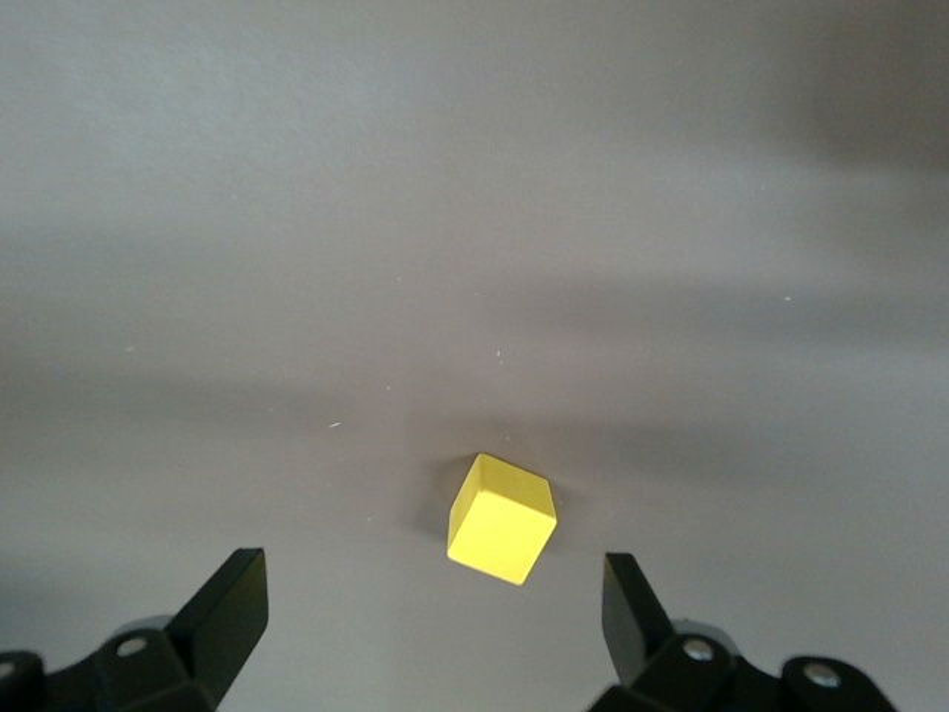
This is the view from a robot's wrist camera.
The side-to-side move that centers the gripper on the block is 25 millimetres right.
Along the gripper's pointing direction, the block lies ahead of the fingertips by 158 millimetres.
